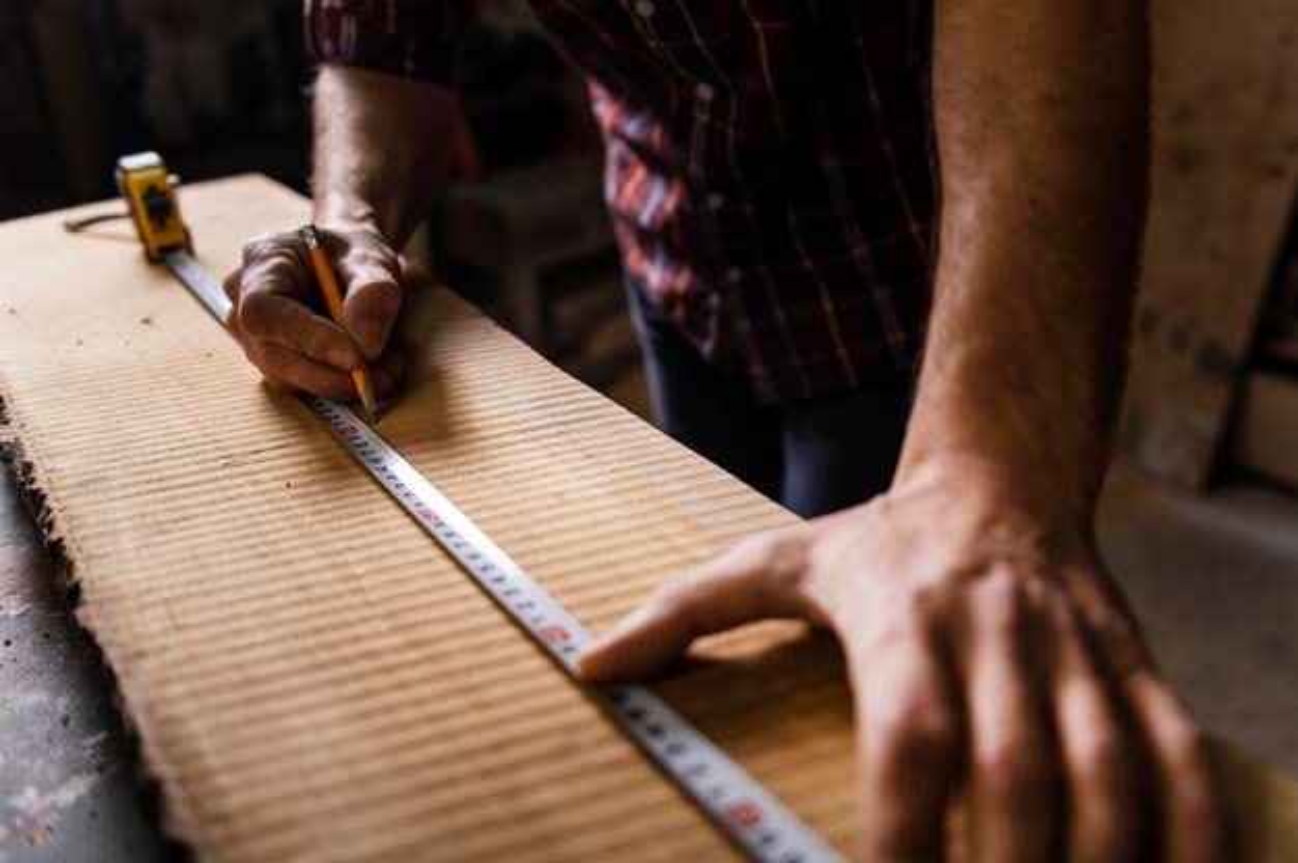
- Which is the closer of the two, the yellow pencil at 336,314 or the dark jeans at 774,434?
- the yellow pencil
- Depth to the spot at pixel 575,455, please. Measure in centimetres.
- roughly 81.9 cm
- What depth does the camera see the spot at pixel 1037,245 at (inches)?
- roughly 29.4 in
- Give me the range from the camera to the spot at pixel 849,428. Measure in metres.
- roughly 1.061 m
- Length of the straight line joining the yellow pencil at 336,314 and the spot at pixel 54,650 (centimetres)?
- roughly 22.4 cm
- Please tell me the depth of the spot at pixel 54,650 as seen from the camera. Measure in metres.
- roughly 0.789 m
